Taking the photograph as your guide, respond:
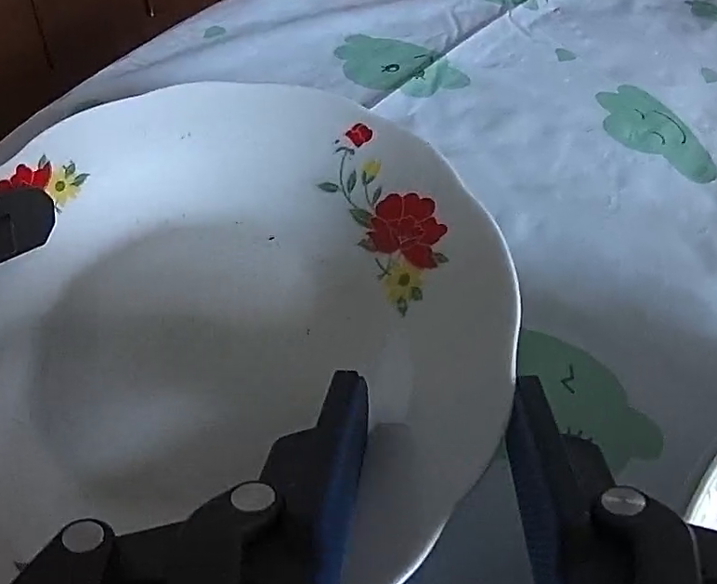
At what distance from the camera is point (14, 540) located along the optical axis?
0.115 meters

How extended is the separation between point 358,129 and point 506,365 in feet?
0.306

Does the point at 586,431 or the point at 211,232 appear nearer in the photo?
the point at 586,431

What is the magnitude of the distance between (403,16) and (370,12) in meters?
0.018

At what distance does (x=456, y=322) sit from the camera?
136 millimetres

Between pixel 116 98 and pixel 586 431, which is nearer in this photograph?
pixel 586 431

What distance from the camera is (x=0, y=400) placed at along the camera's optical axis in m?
0.142

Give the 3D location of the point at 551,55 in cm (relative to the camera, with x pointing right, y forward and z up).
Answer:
(9.3, 25.2, 11.6)

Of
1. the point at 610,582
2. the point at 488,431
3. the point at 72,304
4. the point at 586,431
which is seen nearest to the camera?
the point at 610,582

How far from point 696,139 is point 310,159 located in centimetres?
16.9

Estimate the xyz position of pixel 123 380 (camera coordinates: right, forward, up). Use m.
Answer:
(-0.069, 0.156, -0.027)

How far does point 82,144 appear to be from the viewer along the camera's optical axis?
0.177 m

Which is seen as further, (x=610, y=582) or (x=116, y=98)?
(x=116, y=98)

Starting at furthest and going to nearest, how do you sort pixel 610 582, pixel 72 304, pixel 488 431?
pixel 72 304 > pixel 488 431 > pixel 610 582

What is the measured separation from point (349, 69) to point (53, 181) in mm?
138

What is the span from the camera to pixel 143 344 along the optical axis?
162mm

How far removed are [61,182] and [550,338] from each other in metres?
0.165

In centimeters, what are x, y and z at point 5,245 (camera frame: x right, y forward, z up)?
(-10.3, 14.2, 1.1)

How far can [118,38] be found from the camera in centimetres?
168.0

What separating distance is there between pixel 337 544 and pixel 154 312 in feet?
0.354

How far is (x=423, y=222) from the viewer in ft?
0.511

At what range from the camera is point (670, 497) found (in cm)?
12.6

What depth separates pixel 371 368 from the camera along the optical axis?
5.89 inches
